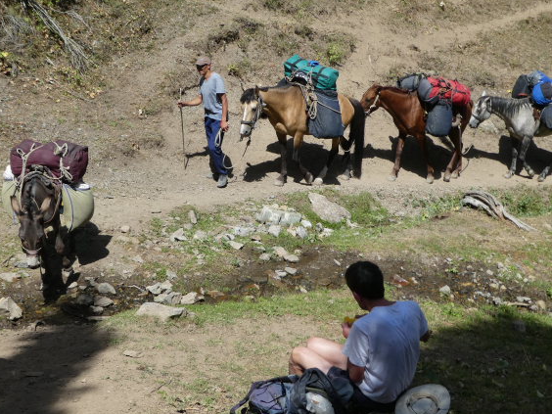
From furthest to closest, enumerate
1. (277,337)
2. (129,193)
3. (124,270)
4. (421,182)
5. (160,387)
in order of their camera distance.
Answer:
(421,182) → (129,193) → (124,270) → (277,337) → (160,387)

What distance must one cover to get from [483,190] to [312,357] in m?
9.52

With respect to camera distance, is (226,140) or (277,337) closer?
(277,337)

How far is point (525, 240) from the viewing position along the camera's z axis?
10.6 m

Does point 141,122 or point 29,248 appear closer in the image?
point 29,248

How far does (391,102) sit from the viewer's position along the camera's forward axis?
43.9 feet

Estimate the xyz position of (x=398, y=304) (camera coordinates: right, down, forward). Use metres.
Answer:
(0.92, 0.73, 4.63)

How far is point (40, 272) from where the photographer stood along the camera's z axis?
8.26 m

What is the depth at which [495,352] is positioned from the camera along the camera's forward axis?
6.48 metres

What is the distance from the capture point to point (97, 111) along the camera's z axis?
1397 centimetres

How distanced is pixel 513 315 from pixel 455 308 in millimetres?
727

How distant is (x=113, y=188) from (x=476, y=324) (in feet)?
22.7

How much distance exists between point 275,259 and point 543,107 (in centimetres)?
832

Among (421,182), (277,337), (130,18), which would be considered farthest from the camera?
(130,18)

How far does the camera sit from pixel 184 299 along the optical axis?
7.94 meters

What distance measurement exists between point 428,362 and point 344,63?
1260cm

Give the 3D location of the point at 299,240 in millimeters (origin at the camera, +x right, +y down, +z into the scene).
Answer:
(383, 531, 9908)

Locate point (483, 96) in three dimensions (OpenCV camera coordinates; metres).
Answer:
(4.95, -2.64, 14.83)

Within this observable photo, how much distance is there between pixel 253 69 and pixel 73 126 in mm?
5071

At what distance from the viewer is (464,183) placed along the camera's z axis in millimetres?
13926

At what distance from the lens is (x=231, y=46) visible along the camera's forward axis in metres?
16.4

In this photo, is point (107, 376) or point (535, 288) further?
point (535, 288)

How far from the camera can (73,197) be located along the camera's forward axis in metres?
7.90
